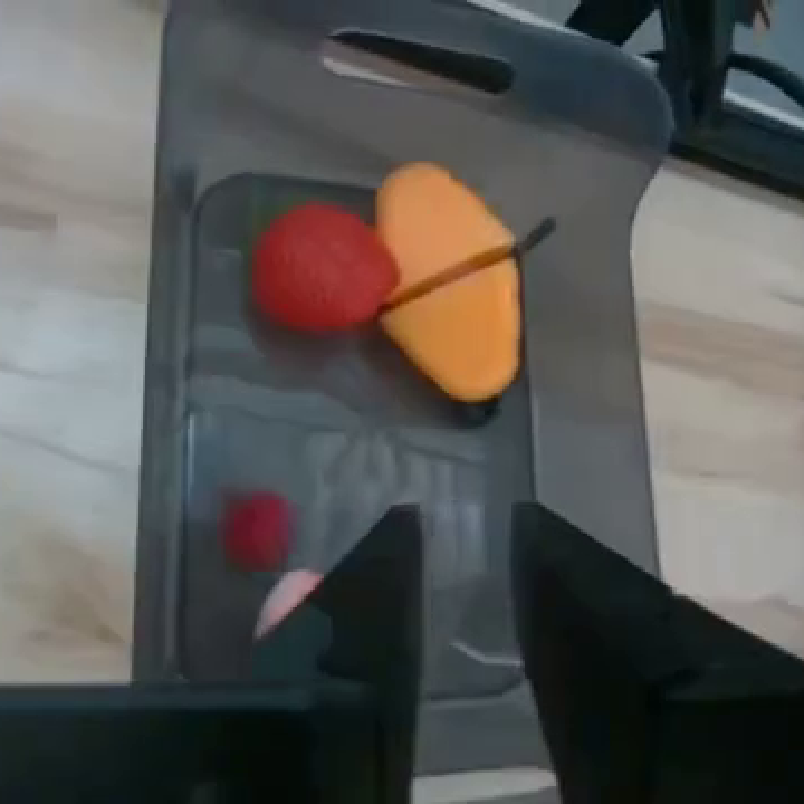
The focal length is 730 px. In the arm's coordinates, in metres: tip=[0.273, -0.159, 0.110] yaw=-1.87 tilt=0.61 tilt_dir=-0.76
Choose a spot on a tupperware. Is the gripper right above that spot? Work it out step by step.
Tupperware: pixel (376, 383)
Where the gripper would land: (308, 533)
Error right in the picture ≈ 0.023 m
Error up in the picture ≈ 0.051 m
Picture right, in the arm's axes = (cos(yaw), sin(yaw)) = (cos(-1.87), sin(-1.87)) = (-0.295, -0.956)
Picture up, in the arm's axes = (-sin(yaw), cos(yaw)) = (0.956, -0.295)
Move = error right · picture right + error up · picture up = 0.023 · (-0.295, -0.956) + 0.051 · (0.956, -0.295) = (0.042, -0.037) m
New position = tip + move = (0.273, -0.159) + (0.042, -0.037) = (0.315, -0.196) m
Distance to move = √(0.042² + (-0.037)²) = 0.056 m
Lined up (within 0.02 m)? 0.056 ≥ 0.02, so no
